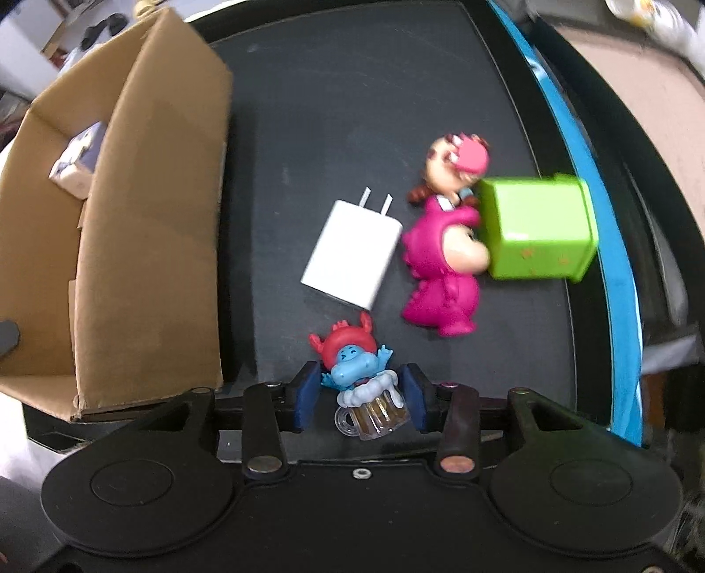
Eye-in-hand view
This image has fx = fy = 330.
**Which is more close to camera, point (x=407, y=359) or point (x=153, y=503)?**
Point (x=153, y=503).

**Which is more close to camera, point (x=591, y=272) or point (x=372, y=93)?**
Point (x=591, y=272).

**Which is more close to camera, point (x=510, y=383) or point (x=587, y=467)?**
Point (x=587, y=467).

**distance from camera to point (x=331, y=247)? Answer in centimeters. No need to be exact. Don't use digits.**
Sixteen centimetres.

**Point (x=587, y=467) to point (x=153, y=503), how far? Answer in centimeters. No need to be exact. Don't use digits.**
Eight centimetres.

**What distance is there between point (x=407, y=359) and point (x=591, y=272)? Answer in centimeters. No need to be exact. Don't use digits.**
Eleven centimetres.

